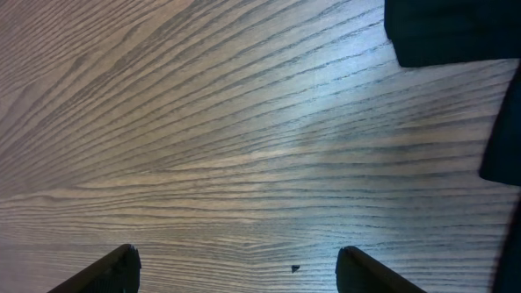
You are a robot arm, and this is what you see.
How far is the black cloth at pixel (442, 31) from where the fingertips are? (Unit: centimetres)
Looks like 15.0 cm.
